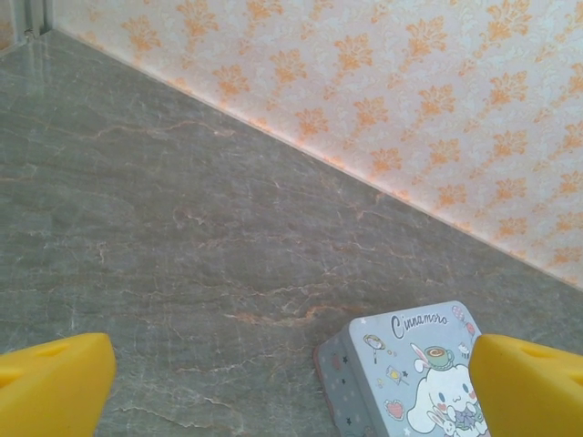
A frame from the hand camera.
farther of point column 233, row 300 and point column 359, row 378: point column 233, row 300
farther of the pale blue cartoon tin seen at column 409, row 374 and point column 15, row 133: point column 15, row 133
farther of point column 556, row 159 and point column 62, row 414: point column 556, row 159
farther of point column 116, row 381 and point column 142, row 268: point column 142, row 268
